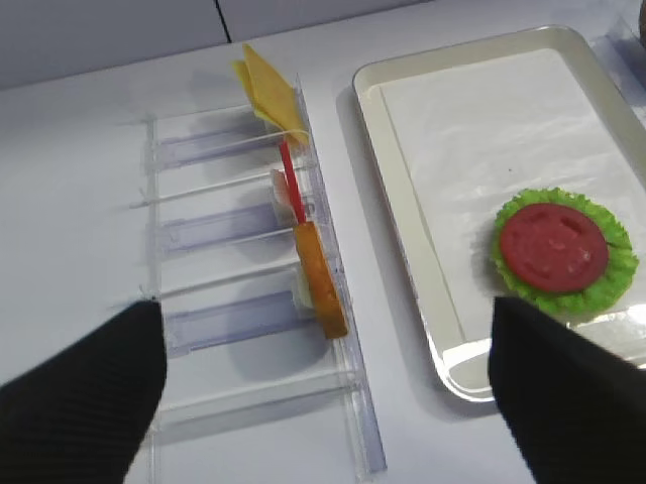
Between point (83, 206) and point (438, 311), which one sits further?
point (83, 206)

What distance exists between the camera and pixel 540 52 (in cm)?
55.5

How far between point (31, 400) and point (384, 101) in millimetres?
509

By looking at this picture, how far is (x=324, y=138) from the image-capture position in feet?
1.75

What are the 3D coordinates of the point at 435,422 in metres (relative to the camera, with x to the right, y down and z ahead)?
(0.086, 0.157, 0.384)

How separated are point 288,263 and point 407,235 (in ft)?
0.38

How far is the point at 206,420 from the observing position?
401 millimetres

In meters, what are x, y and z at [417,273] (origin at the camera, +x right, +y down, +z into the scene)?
(0.084, 0.049, 0.444)

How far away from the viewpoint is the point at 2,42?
56.8cm

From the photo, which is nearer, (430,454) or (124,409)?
(124,409)

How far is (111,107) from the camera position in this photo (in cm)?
58.7

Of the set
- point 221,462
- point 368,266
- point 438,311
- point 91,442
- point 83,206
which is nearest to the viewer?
point 91,442

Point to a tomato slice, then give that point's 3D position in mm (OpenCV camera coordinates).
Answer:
[552, 246], at (190, 23, 414)

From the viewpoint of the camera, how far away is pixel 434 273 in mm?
443

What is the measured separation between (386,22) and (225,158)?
0.864 feet

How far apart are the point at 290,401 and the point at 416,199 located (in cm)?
22.0

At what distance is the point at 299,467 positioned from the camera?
377 mm

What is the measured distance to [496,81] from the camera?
1.780 ft
